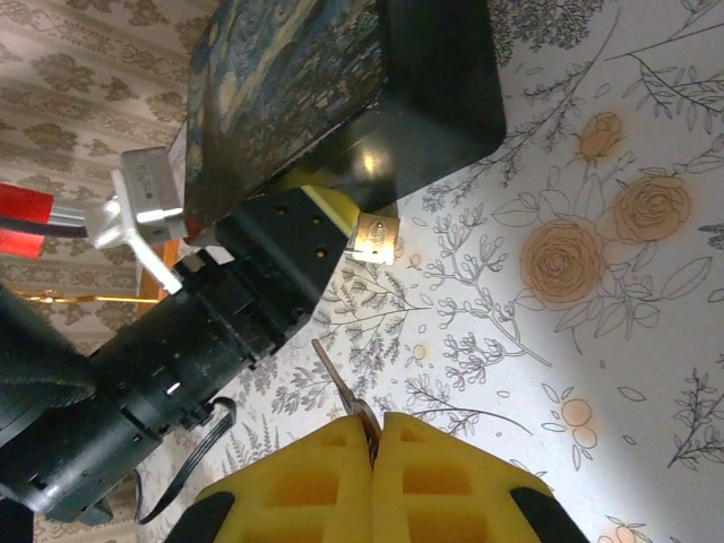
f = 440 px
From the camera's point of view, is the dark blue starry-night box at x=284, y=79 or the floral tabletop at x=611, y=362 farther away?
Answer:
The dark blue starry-night box
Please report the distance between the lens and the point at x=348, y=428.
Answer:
Approx. 0.084 m
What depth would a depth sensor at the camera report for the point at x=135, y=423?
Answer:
Approx. 0.198 m
